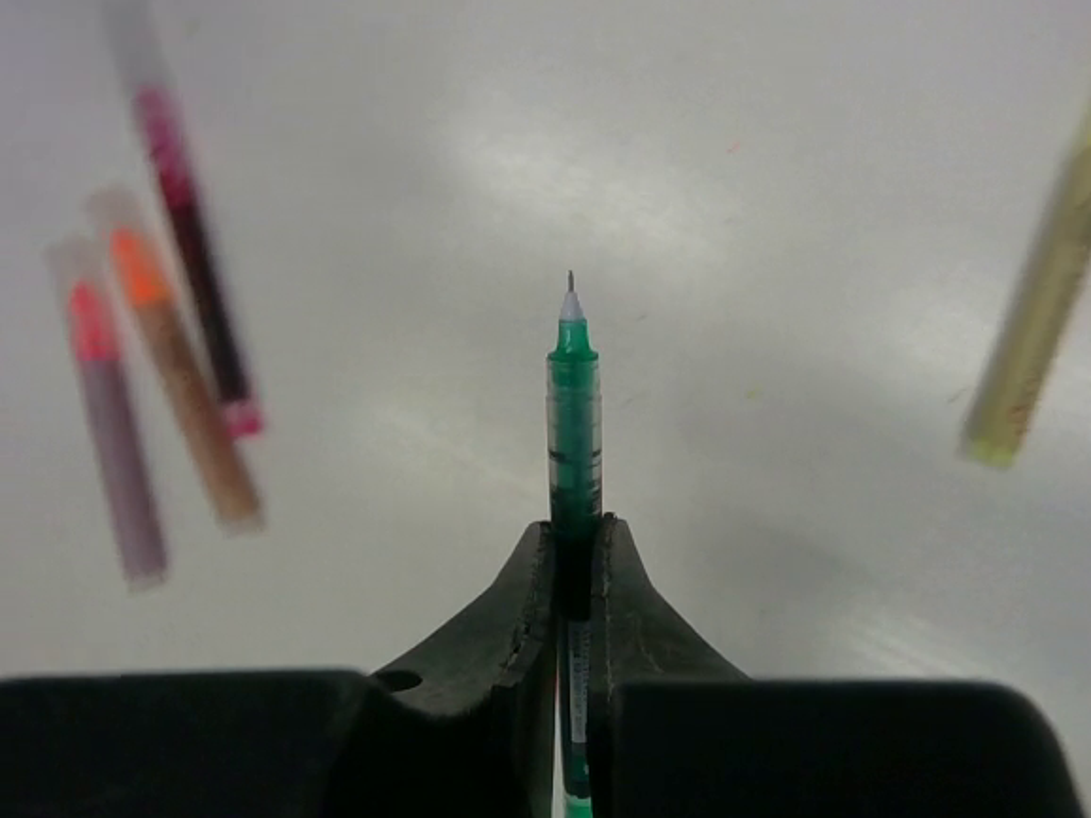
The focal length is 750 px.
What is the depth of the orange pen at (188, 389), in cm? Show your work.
True size ≈ 11.6 cm
Endpoints: (107, 193), (243, 522)
Size in pixels = sqrt((243 - 107)^2 + (522 - 193)^2) = 356 px
Distance from the camera = focal length * true size / size in pixels = 750 * 11.6 / 356 = 24.4 cm
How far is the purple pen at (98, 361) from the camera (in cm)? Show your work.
True size ≈ 11.8 cm
Endpoints: (69, 240), (151, 580)
Size in pixels = sqrt((151 - 69)^2 + (580 - 240)^2) = 350 px
Distance from the camera = focal length * true size / size in pixels = 750 * 11.8 / 350 = 25.3 cm
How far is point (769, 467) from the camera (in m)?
0.209
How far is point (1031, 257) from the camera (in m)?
0.187
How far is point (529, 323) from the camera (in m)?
0.218
